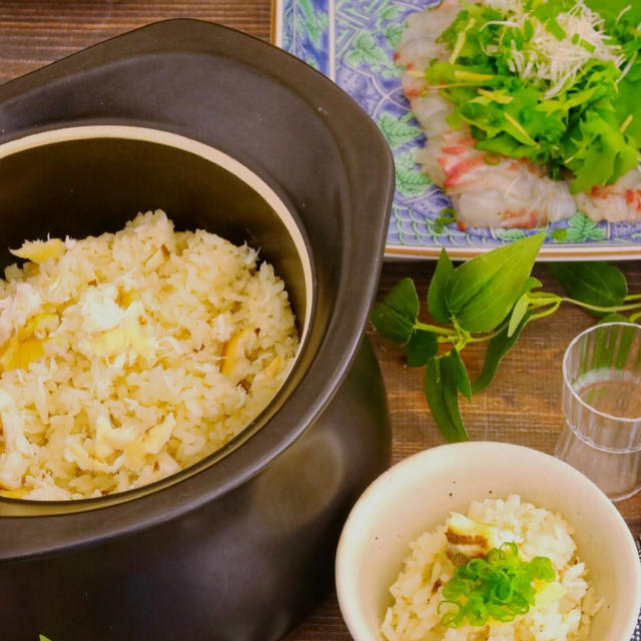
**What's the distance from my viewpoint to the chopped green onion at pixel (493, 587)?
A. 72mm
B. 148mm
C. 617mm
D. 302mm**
C

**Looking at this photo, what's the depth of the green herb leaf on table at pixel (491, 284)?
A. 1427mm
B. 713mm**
B

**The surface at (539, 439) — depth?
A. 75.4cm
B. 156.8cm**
A

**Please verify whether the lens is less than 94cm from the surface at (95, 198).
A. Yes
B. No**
A

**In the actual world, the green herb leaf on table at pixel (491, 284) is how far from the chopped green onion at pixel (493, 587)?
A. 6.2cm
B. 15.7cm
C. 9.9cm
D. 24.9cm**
B

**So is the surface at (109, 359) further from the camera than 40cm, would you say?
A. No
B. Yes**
B

